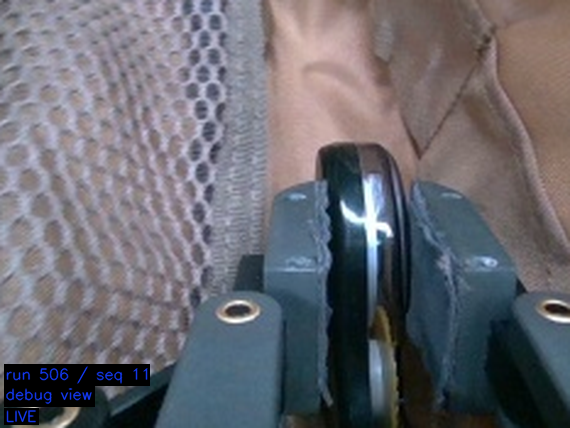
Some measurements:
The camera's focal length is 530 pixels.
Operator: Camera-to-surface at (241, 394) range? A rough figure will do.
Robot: 6 cm from the camera.
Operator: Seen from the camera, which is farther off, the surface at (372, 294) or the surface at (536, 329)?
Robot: Probably the surface at (372, 294).
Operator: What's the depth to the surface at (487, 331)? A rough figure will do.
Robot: 8 cm, roughly.
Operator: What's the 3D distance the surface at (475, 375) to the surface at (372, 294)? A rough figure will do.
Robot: 2 cm or so.
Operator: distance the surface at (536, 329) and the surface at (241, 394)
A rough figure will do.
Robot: Straight line: 4 cm.
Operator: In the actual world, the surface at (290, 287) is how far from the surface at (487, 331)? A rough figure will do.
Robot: Estimated: 3 cm.
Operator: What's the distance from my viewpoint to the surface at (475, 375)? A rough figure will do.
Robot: 8 cm from the camera.
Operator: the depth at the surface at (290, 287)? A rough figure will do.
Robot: It's 8 cm away.
